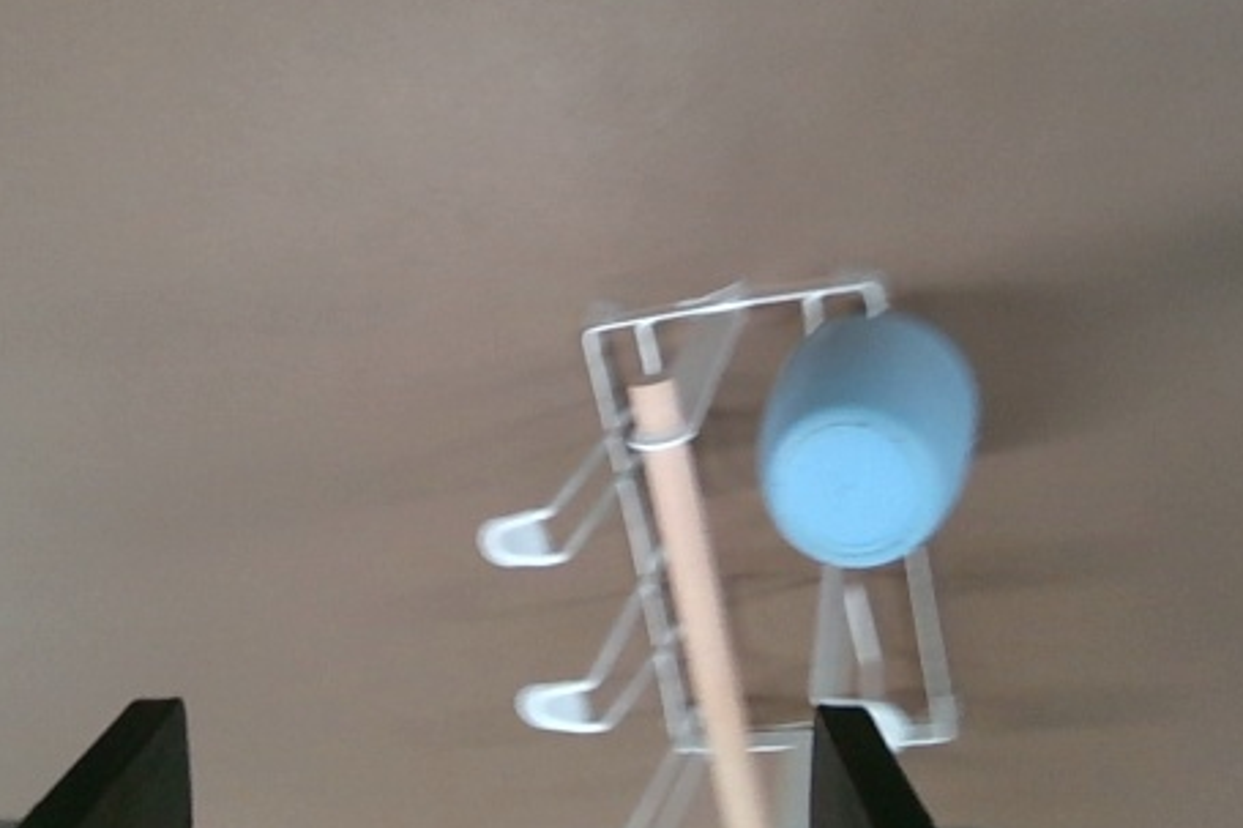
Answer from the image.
[INFO] the cup real width: 7 cm
[INFO] the holder observed depth: 34 cm
